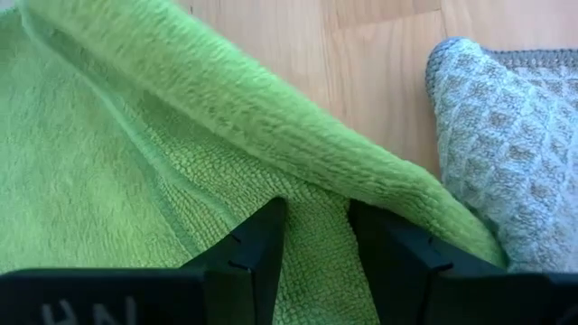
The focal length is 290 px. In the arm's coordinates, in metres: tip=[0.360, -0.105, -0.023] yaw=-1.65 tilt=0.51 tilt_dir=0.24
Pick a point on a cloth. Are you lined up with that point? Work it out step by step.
Cloth: pixel (504, 93)
Spot straight below the gripper: (318, 216)
Error right in the picture ≈ 0.057 m
Error up in the picture ≈ 0.036 m
Picture right, in the arm's axes = (cos(yaw), sin(yaw)) = (cos(-1.65), sin(-1.65)) = (-0.079, -0.997)
Picture up, in the arm's axes = (-sin(yaw), cos(yaw)) = (0.997, -0.079)
Move = error right × picture right + error up × picture up = 0.057 × (-0.079, -0.997) + 0.036 × (0.997, -0.079) = (0.031, -0.060) m
Goal = tip + move = (0.360, -0.105) + (0.031, -0.060) = (0.391, -0.165) m
Distance to move = √(0.031² + (-0.060)²) = 0.068 m
Lined up (within 0.02 m)? 0.068 ≥ 0.02, so no
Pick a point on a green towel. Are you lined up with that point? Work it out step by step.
Green towel: pixel (159, 135)
Spot straight below the gripper: (318, 216)
Error right in the picture ≈ -0.062 m
Error up in the picture ≈ 0.031 m
Picture right, in the arm's axes = (cos(yaw), sin(yaw)) = (cos(-1.65), sin(-1.65)) = (-0.079, -0.997)
Picture up, in the arm's axes = (-sin(yaw), cos(yaw)) = (0.997, -0.079)
Move = error right × picture right + error up × picture up = -0.062 × (-0.079, -0.997) + 0.031 × (0.997, -0.079) = (0.036, 0.059) m
Goal = tip + move = (0.360, -0.105) + (0.036, 0.059) = (0.396, -0.046) m
Distance to move = √(0.036² + 0.059²) = 0.069 m
Lined up (within 0.02 m)? 0.069 ≥ 0.02, so no
